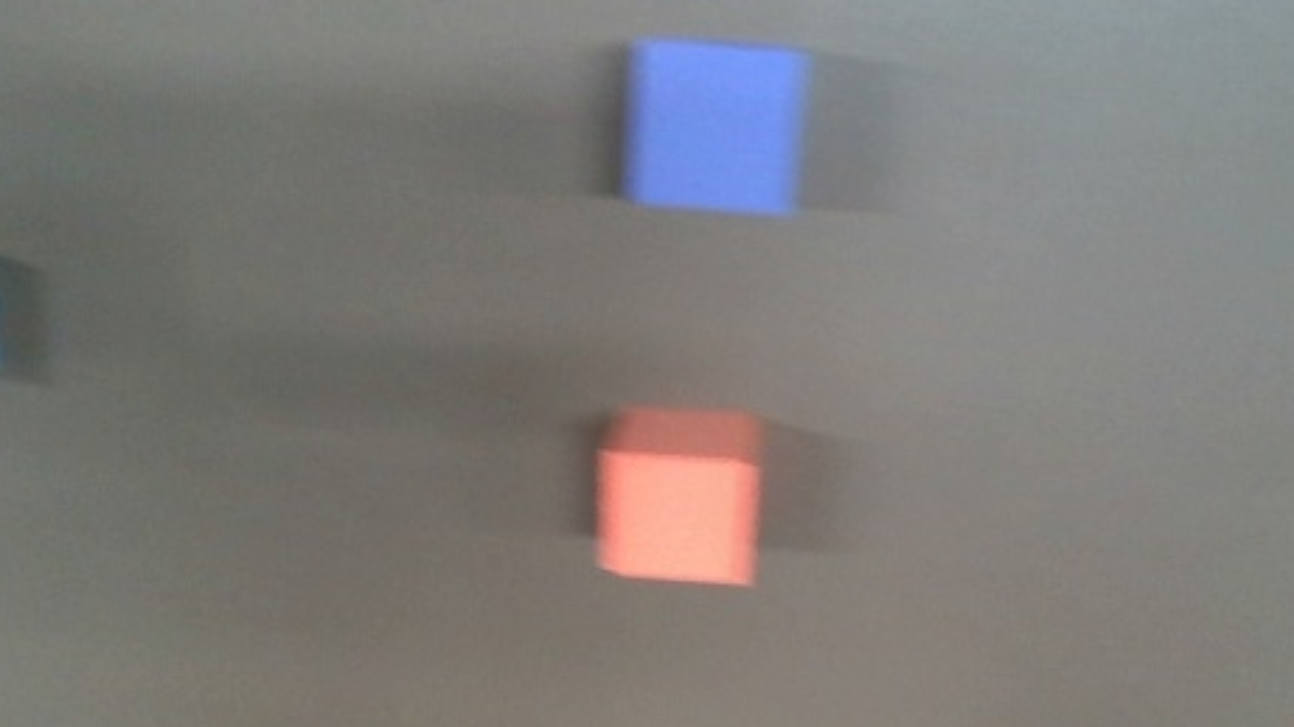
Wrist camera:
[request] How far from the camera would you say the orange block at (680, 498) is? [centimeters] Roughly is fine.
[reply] 47 centimeters
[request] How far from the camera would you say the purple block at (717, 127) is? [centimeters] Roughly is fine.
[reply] 41 centimeters
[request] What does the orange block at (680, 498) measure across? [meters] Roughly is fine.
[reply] 0.07 meters
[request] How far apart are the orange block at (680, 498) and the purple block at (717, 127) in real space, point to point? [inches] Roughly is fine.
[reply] 6 inches
